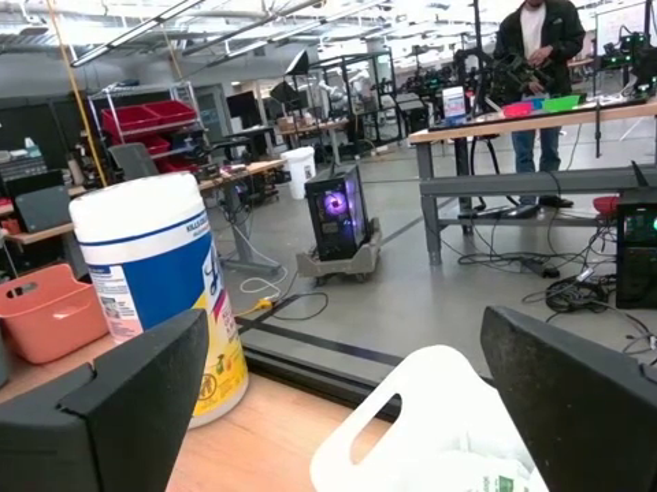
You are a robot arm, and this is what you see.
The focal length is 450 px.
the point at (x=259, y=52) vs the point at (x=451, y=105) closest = point at (x=451, y=105)
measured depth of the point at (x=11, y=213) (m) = 1.84
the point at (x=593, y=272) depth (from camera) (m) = 2.25
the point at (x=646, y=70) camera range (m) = 1.72
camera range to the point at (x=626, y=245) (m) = 1.97
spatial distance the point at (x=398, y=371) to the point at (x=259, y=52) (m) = 4.67
